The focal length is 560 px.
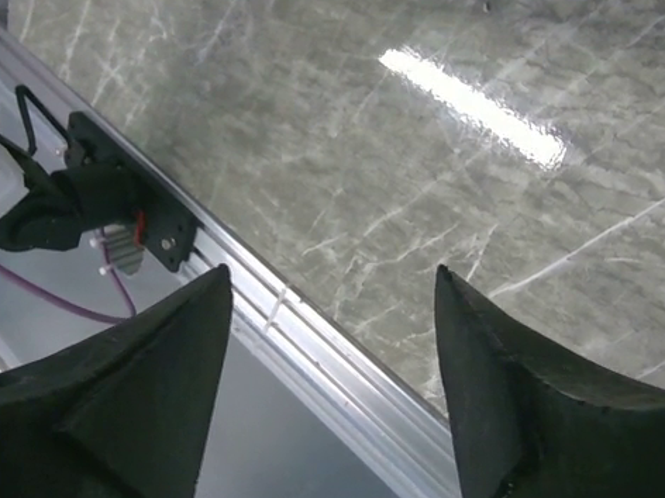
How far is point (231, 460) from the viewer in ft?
1.960

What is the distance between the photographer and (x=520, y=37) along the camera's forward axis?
29.1 centimetres

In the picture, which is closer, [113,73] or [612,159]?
[612,159]

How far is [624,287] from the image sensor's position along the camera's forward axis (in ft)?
0.984

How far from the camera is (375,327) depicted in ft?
1.376

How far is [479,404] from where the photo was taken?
0.094 metres

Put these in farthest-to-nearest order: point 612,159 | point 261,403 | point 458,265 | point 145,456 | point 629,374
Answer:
point 261,403 → point 458,265 → point 629,374 → point 612,159 → point 145,456

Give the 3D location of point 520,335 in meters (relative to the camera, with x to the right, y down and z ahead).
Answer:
(0.033, 0.015, 0.096)

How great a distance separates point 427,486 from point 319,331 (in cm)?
14.5

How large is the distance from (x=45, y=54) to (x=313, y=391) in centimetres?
45.5

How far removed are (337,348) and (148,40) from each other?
31.2 cm

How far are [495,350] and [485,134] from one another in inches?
10.08

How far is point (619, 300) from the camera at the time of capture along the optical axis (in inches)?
11.96

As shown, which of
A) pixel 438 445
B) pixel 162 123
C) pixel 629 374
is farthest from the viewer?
pixel 162 123

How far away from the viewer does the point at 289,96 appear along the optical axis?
40.2 centimetres

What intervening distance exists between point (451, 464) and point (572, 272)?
18.3 centimetres

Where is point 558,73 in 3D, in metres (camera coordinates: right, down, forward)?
(0.121, -0.094, 0.286)

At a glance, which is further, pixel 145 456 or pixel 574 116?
pixel 574 116

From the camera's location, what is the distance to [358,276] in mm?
415

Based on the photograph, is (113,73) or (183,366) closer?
(183,366)

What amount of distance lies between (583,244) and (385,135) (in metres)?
0.141

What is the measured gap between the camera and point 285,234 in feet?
1.469

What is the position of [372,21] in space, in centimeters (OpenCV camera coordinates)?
(2.6, -14.5, 34.2)
